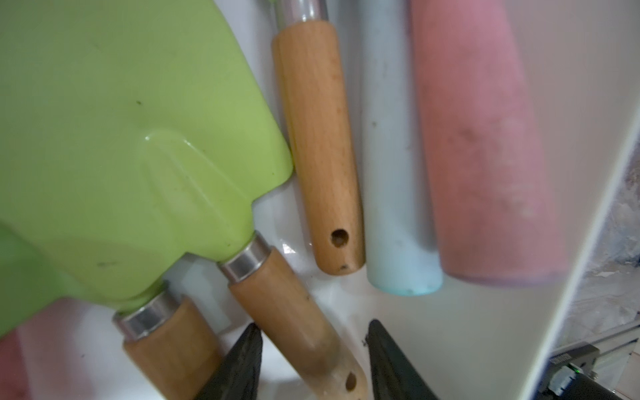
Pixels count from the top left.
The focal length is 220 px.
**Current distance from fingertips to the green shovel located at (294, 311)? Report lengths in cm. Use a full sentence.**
Distance from the claw tips to the green shovel located at (294, 311) is estimated at 1.7 centimeters.

